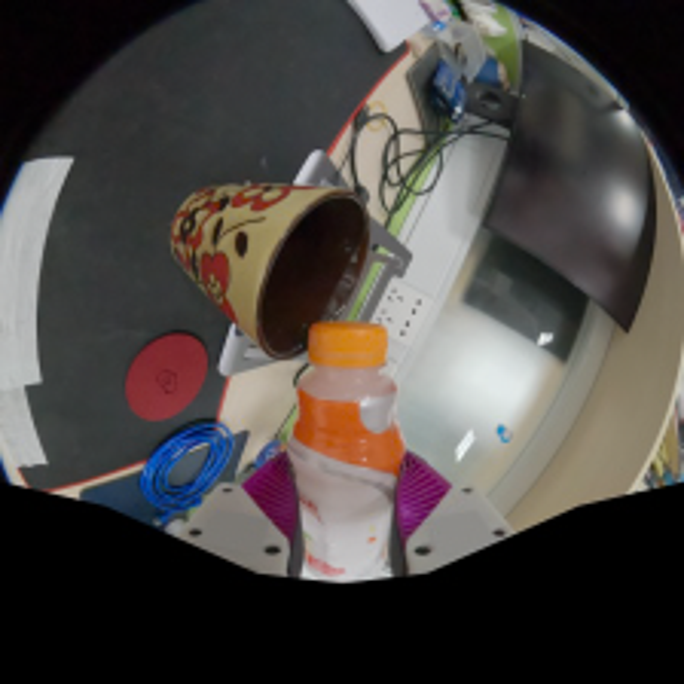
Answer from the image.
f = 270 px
| the point at column 392, row 483 camera range | 10.9 centimeters. |
| less depth (the red disc at column 163, row 377 vs the bottle at column 346, row 429) | The bottle. |
| the grey bench at column 459, row 367 depth (from camera) | 41.6 centimeters. |
| depth gap the point at column 480, row 267 vs the point at column 364, row 529 | 28.7 centimeters. |
| greater camera distance (the patterned paper cup at column 270, row 251, the point at column 474, row 358) | The point at column 474, row 358. |
| closest between the point at column 200, row 206 and the point at column 435, row 447 | The point at column 200, row 206. |
| spatial distance the red disc at column 163, row 377 to the grey bench at column 459, row 367 | 41.4 centimeters. |
